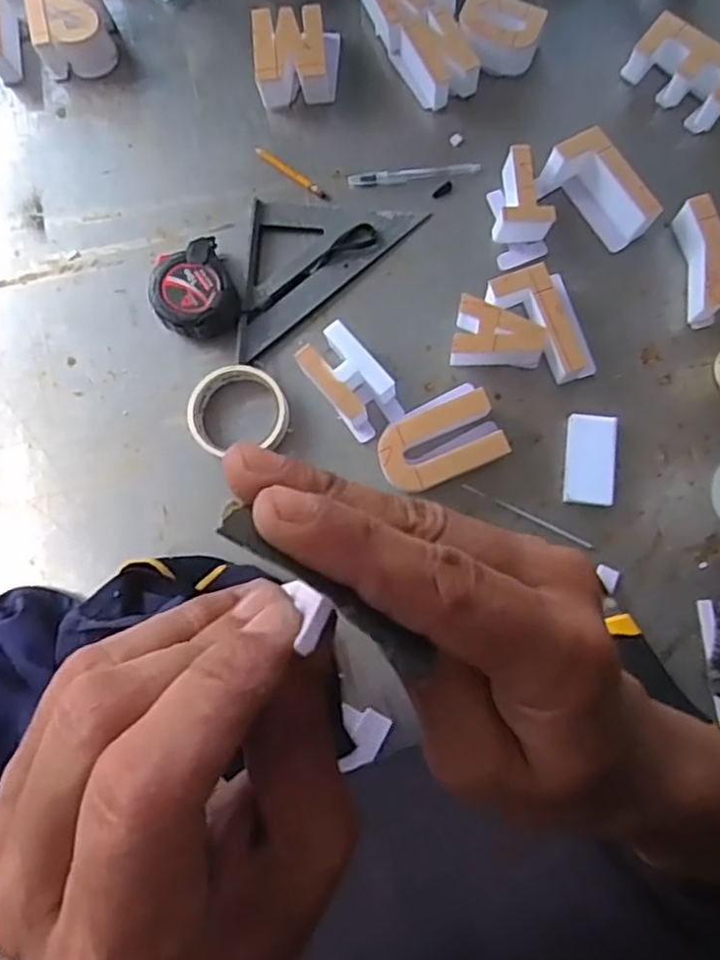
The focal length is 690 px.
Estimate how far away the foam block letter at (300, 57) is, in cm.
72.6
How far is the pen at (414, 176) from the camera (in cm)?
72.1
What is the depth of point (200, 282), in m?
0.655
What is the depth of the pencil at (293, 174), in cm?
71.8
